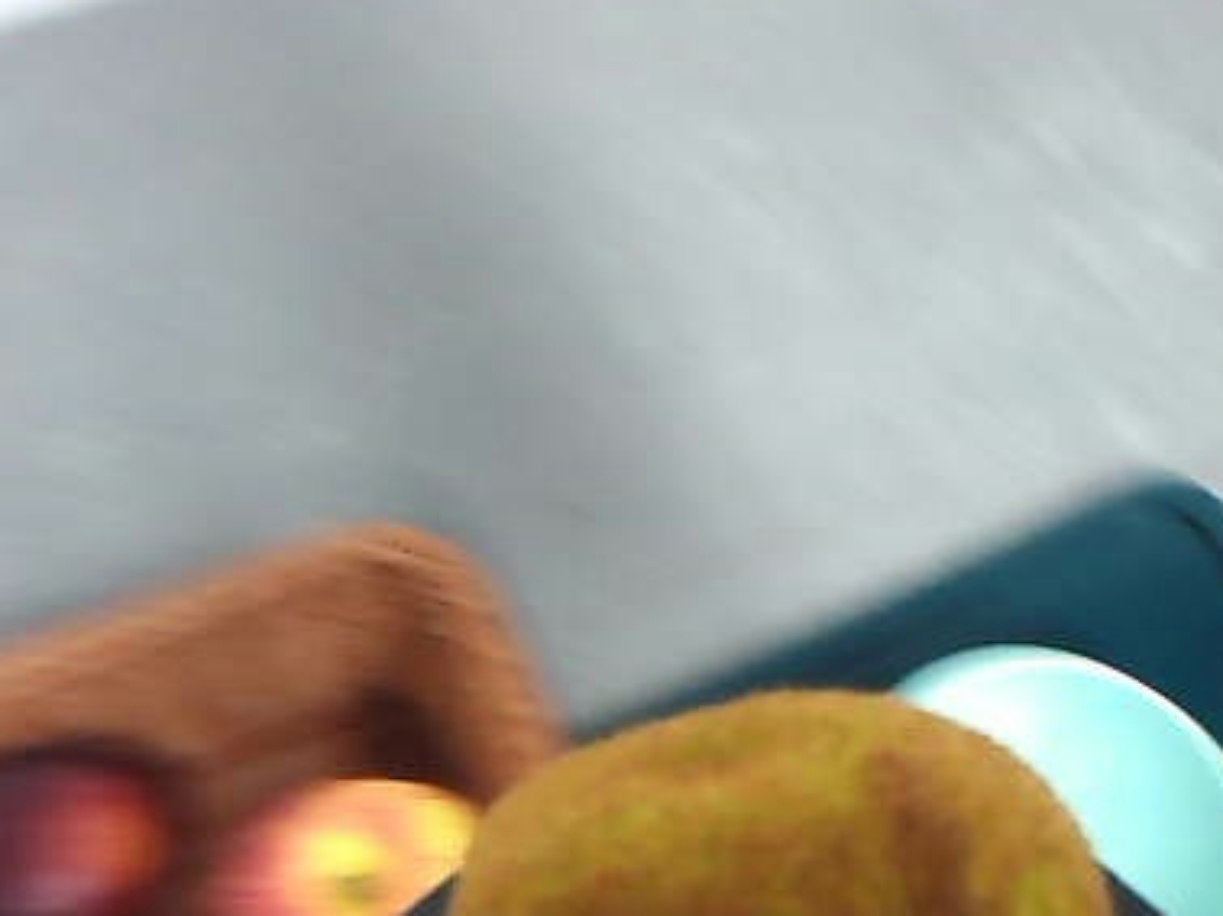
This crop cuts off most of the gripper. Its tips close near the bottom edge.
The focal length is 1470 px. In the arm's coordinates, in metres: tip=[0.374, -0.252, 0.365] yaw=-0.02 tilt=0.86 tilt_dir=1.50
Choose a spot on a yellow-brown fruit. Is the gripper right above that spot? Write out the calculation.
Yellow-brown fruit: at (752, 878)
Spot straight below the gripper: (786, 908)
Gap right in the image ≈ -0.005 m
Gap up in the image ≈ -0.007 m (measured in the arm's xy plane; from this camera angle, the point appears above the landing spot)
Image right, in the arm's axes = (cos(yaw), sin(yaw)) = (cos(-0.02), sin(-0.02)) = (1.000, -0.020)
Image up, in the arm's axes = (-sin(yaw), cos(yaw)) = (0.020, 1.000)
Move = gap right × image right + gap up × image up = -0.005 × (1.000, -0.020) + (-0.007) × (0.020, 1.000) = (-0.005, -0.007) m
New position = tip + move = (0.374, -0.252) + (-0.005, -0.007) = (0.369, -0.259) m
Distance to move = √((-0.005)² + (-0.007)²) = 0.009 m
Lined up (within 0.02 m)? 0.009 < 0.02, so yes
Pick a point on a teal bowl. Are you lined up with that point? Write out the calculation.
Teal bowl: at (1143, 781)
Spot straight below the gripper: (786, 908)
Gap right in the image ≈ 0.131 m
Gap up in the image ≈ 0.124 m
Image right, in the arm's axes = (cos(yaw), sin(yaw)) = (cos(-0.02), sin(-0.02)) = (1.000, -0.020)
Image up, in the arm's axes = (-sin(yaw), cos(yaw)) = (0.020, 1.000)
Move = gap right × image right + gap up × image up = 0.131 × (1.000, -0.020) + 0.124 × (0.020, 1.000) = (0.133, 0.121) m
New position = tip + move = (0.374, -0.252) + (0.133, 0.121) = (0.507, -0.131) m
Distance to move = √(0.133² + 0.121²) = 0.180 m
Lined up (within 0.02 m)? 0.180 ≥ 0.02, so no
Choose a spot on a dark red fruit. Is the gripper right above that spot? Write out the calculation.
Dark red fruit: at (50, 859)
Spot straight below the gripper: (786, 908)
Gap right in the image ≈ -0.174 m
Gap up in the image ≈ 0.083 m
Image right, in the arm's axes = (cos(yaw), sin(yaw)) = (cos(-0.02), sin(-0.02)) = (1.000, -0.020)
Image up, in the arm's axes = (-sin(yaw), cos(yaw)) = (0.020, 1.000)
Move = gap right × image right + gap up × image up = -0.174 × (1.000, -0.020) + 0.083 × (0.020, 1.000) = (-0.172, 0.086) m
New position = tip + move = (0.374, -0.252) + (-0.172, 0.086) = (0.202, -0.166) m
Distance to move = √((-0.172)² + 0.086²) = 0.192 m
Lined up (within 0.02 m)? 0.192 ≥ 0.02, so no
